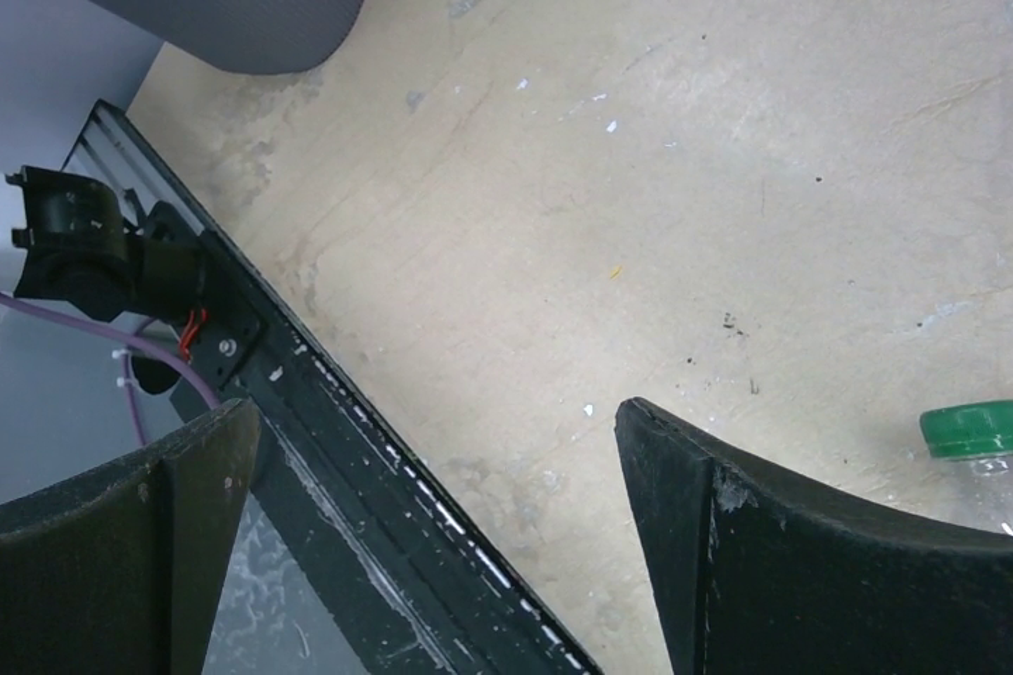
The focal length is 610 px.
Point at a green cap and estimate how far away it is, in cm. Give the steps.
Pixel: (974, 429)
Edge pixels: (971, 403), (978, 458)
Size in the image = √((978 − 971)² + (458 − 403)²) = 55 px
True size ≈ 1.9 cm
Distance = focal length × true size ÷ size in the image = 610 × 1.9 ÷ 55 = 21.1 cm
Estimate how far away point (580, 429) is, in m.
0.338
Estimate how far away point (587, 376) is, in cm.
34.0
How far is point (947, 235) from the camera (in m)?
0.264
